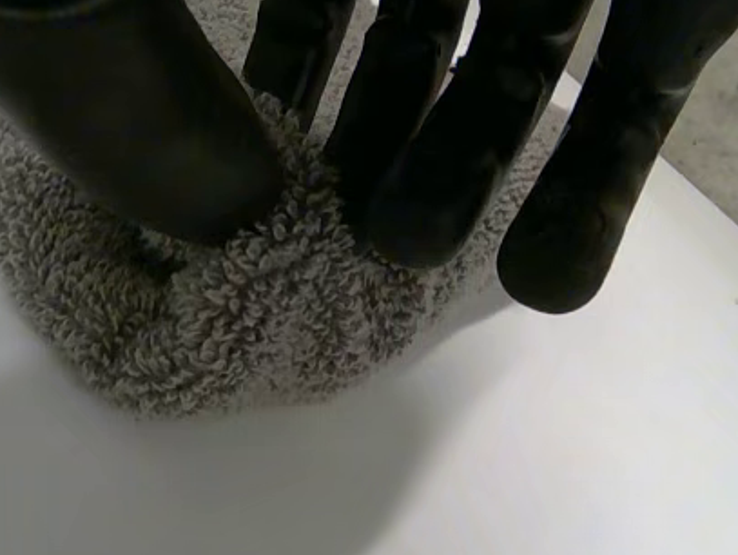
Distance between the spot at (664, 236) and the spot at (728, 180) please
I need it in cm. Return JSON. Answer: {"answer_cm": 13.8}
delta depth the spot at (728, 180) vs the spot at (693, 253), in cm? Return JSON. Answer: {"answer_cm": 8.8}
What is the distance between the spot at (709, 205) and the spot at (693, 253), measured point to point, in cm? Return JSON. Answer: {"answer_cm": 9.2}
How far is the spot at (709, 205) from me, looking through this camera, in cm? Return JSON. Answer: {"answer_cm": 57.5}
Camera distance of the spot at (664, 236), in cm? Return JSON. Answer: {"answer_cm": 49.9}
